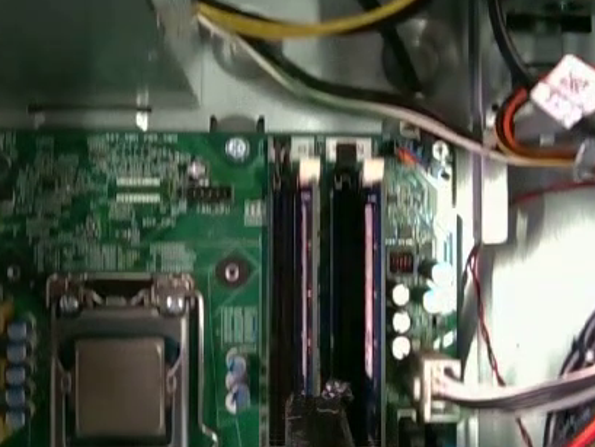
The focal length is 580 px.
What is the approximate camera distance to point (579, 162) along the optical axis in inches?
7.11

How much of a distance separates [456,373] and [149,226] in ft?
0.37

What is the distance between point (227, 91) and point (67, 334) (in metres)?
0.10

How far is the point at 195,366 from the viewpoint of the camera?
20.1cm

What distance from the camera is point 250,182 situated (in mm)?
203

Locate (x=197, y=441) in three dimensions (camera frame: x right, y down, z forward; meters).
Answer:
(-0.035, 0.075, 0.201)

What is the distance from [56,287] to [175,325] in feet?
0.14

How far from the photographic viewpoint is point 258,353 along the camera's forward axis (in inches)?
8.08

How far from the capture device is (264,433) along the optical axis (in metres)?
0.20

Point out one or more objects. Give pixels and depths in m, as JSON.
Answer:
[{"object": "silver processor socket", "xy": [121, 389], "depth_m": 0.195}]

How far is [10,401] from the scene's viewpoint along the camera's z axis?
0.621 feet

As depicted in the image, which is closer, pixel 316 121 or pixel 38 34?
pixel 38 34

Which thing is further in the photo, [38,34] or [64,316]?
[64,316]

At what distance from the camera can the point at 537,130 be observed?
7.11 inches

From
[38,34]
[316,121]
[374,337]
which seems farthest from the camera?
[316,121]

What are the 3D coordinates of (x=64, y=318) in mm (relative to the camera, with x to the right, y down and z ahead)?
(-79, 32, 195)

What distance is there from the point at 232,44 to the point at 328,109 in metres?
0.04

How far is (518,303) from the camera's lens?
22.8 cm
